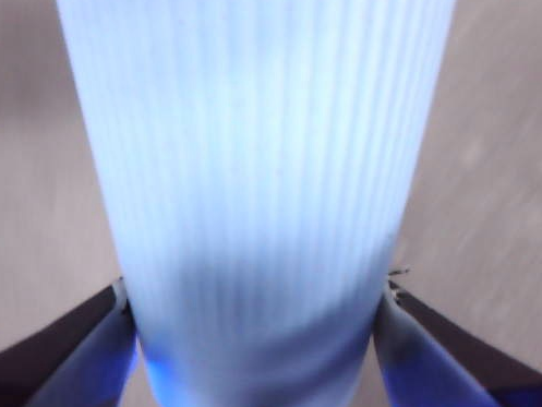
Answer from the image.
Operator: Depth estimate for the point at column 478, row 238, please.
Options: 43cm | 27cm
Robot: 43cm
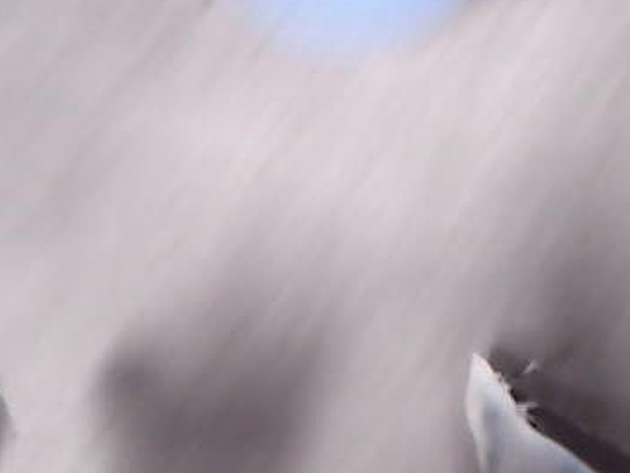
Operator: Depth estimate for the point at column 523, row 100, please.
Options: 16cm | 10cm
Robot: 16cm
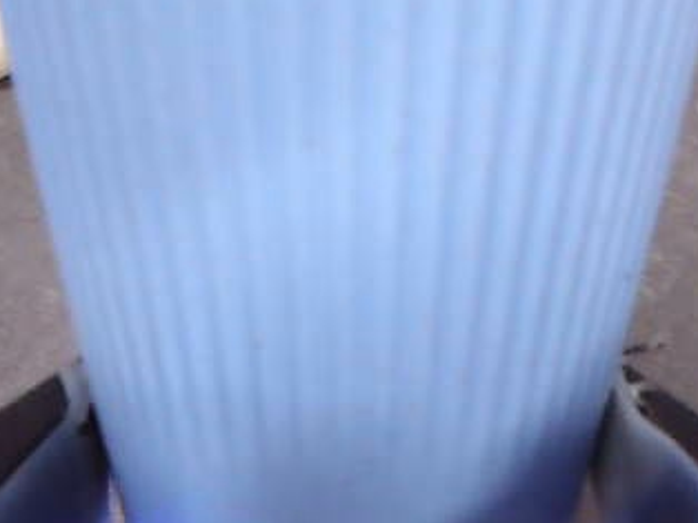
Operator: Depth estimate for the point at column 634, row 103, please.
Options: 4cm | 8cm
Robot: 8cm
